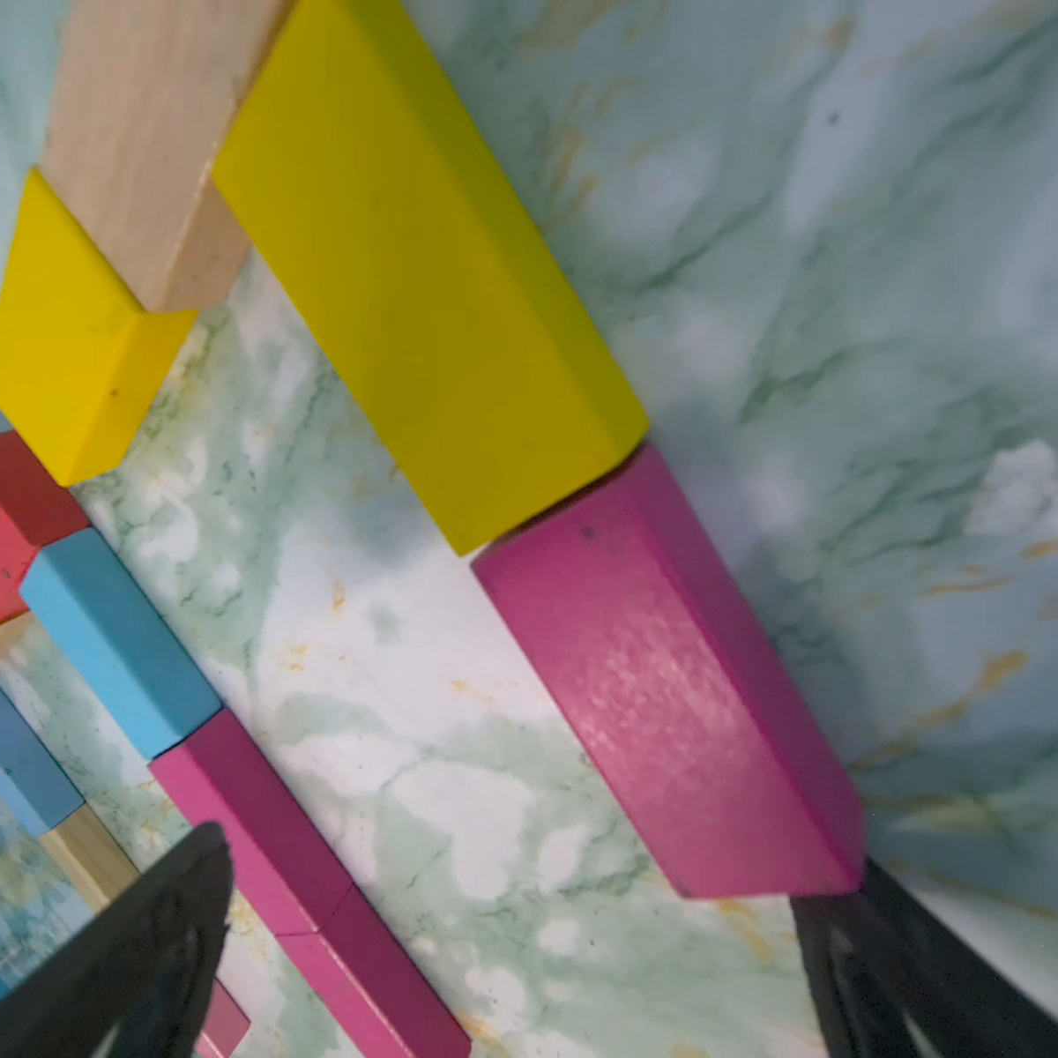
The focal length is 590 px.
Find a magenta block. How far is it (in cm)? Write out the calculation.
Position in the image: (674, 677)
Edge pixels: (561, 505), (807, 894)
Size in the image = √((807 - 561)² + (894 - 505)²) = 460 px
True size ≈ 5.9 cm
Distance from the camera = focal length × true size / size in the image = 590 × 5.9 / 460 = 7.6 cm
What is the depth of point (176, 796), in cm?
16.4
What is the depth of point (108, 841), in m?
0.249
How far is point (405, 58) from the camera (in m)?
0.066
